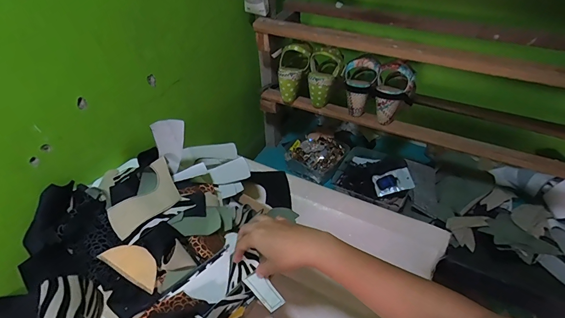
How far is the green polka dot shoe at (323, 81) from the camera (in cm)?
84.1
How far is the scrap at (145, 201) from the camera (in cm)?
56.0
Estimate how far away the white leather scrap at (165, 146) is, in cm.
60.0
